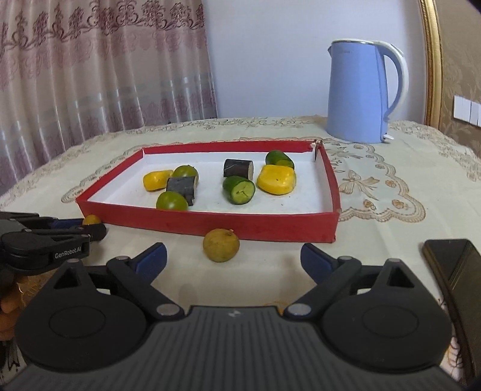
Input: If the round yellow fruit seen at <221, 243> and the blue kettle were each packed in a box cut exactly to size, which box would the blue kettle go into, the smaller box or the bigger box?
Output: the bigger box
Input: Does the blue kettle miss out on being the less distant of it and the round yellow fruit seen at <221, 243> from the lens?
Output: yes
Input: If this photo were rotated a quarter turn counterclockwise, would the round yellow fruit seen at <221, 243> end up below or above the blue kettle?
Output: below
Input: If each had a box made to fit it snugly and you swapped their boxes, which would not fit in its new box, the round yellow fruit seen at <221, 243> or the blue kettle?
Output: the blue kettle
Input: Turning the camera which way, right or left, would fail to move the blue kettle toward the centre of the frame?
Output: left
Input: If a gradient fades the image to black at its bottom edge, which of the round yellow fruit seen at <221, 243> or the blue kettle would be dimmed more?
Output: the round yellow fruit
